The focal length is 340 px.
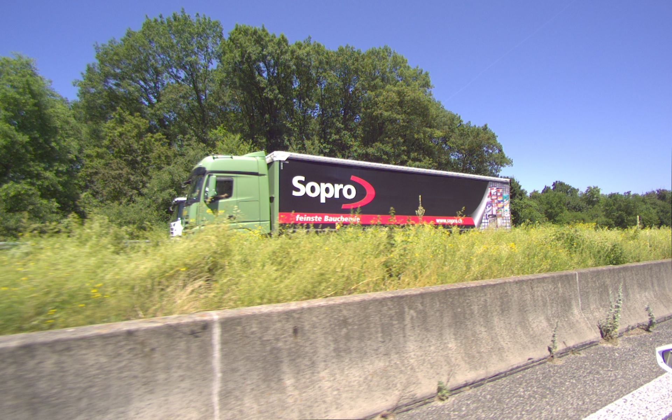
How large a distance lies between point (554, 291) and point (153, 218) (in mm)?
23822

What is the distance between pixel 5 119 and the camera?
20693 mm

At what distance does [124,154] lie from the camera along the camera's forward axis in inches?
1139

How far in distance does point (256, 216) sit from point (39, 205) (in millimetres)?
17332

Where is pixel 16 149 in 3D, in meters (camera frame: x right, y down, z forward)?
(-19.36, -3.67, 20.75)

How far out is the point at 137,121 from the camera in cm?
3219

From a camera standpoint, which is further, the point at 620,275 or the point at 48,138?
the point at 48,138

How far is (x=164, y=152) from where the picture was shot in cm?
3011

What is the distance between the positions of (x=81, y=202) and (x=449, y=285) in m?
28.9

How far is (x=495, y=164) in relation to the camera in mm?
67373

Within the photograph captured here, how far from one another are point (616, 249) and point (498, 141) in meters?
62.2

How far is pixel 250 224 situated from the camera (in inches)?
462

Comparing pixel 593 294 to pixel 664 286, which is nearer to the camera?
pixel 593 294

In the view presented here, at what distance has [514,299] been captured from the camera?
147 inches

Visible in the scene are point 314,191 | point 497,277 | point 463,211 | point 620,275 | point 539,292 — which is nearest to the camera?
point 497,277

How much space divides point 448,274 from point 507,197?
17636 millimetres

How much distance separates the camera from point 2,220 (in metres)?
19.2

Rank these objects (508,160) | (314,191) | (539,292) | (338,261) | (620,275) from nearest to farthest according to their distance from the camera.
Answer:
(338,261), (539,292), (620,275), (314,191), (508,160)

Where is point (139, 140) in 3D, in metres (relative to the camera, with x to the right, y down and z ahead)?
(-20.58, -7.18, 35.61)

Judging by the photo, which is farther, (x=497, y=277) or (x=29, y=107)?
(x=29, y=107)

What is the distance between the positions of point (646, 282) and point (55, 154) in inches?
1161

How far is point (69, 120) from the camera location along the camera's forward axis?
1020 inches

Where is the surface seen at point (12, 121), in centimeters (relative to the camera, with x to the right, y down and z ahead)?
(-2254, -601, 2382)
